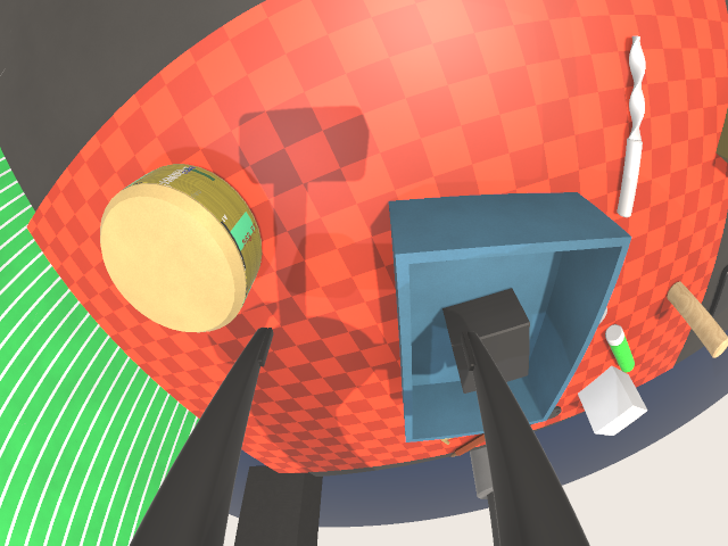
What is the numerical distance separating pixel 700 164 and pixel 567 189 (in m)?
0.119

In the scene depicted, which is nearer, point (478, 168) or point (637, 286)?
point (478, 168)

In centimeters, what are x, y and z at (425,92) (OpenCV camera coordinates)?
(2.6, -7.4, 11.6)

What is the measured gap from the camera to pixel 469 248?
0.344 feet

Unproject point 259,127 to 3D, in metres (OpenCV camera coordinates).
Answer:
(-0.046, -0.064, 0.125)

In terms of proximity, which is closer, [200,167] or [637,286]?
[200,167]

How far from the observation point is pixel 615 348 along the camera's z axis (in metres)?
0.189

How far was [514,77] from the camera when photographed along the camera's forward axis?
109 mm

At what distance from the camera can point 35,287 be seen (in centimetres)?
23.5

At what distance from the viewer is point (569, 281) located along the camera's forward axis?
15.0 centimetres

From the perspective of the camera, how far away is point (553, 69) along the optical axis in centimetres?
10.4

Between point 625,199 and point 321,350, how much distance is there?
20.7 cm

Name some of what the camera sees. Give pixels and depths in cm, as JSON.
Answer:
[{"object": "block", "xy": [495, 332], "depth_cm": 14.9}, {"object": "cylinder", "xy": [698, 319], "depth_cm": 13.9}, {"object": "tray", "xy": [538, 281], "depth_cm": 16.7}, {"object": "marker", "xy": [620, 347], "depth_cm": 18.7}, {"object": "can", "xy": [181, 247], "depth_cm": 12.0}]

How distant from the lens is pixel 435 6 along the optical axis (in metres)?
0.094

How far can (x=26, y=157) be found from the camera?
0.119 metres

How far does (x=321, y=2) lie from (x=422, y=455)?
38.6cm

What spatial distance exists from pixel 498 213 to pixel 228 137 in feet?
0.406

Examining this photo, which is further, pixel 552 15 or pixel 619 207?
pixel 619 207
